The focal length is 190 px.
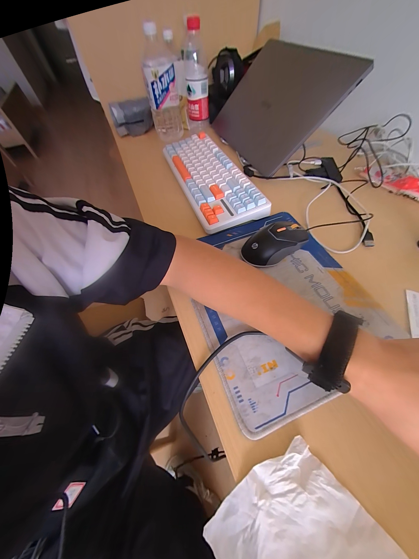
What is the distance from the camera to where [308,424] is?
0.676 ft

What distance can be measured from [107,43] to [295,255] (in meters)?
0.801

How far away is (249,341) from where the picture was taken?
0.253 meters

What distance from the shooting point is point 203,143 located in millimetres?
527

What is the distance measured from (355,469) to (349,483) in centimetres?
1.5

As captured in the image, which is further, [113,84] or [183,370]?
[113,84]

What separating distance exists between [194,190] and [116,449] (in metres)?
0.517

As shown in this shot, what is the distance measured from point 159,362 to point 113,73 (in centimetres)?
94.0

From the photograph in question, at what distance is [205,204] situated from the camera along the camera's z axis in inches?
15.01

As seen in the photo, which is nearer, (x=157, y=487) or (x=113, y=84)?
(x=157, y=487)

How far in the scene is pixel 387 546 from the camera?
15.6cm

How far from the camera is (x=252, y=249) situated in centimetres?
31.2

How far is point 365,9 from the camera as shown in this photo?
1.091 ft

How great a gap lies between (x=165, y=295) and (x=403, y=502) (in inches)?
44.18

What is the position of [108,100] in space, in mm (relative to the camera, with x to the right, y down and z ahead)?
(-377, -666, 712)

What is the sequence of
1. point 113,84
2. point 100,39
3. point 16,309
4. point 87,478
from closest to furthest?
point 16,309 → point 87,478 → point 100,39 → point 113,84

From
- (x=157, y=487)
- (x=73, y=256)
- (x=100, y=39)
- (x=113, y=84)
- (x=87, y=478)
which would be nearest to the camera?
(x=73, y=256)

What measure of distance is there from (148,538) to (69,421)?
0.867ft

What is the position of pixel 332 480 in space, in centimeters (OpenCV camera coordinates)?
(11.4, 18.6, 17.7)

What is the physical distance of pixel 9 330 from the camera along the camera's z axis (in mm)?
163

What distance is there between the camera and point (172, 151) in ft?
1.737

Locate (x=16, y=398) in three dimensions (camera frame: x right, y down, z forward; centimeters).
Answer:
(-20.1, 12.4, 20.0)

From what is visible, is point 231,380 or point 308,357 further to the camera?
point 231,380
